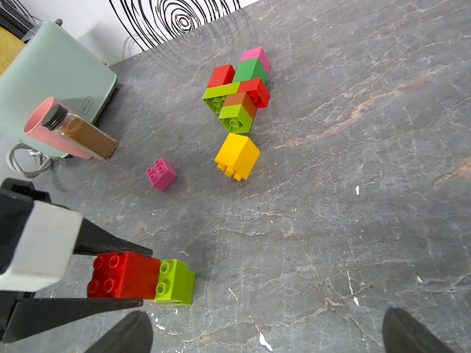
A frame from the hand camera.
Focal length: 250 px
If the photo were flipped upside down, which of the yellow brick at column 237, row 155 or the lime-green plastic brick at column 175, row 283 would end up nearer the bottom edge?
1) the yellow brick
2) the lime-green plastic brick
1)

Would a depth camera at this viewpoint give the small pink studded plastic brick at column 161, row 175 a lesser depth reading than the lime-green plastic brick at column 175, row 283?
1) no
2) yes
1)

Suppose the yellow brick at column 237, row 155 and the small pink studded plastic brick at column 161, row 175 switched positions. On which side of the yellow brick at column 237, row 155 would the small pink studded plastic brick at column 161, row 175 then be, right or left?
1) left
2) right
2)

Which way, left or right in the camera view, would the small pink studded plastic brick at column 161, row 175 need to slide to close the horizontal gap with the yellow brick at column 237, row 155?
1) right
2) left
1)

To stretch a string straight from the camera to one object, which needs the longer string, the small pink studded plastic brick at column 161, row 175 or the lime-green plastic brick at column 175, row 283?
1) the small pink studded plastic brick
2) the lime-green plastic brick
1)

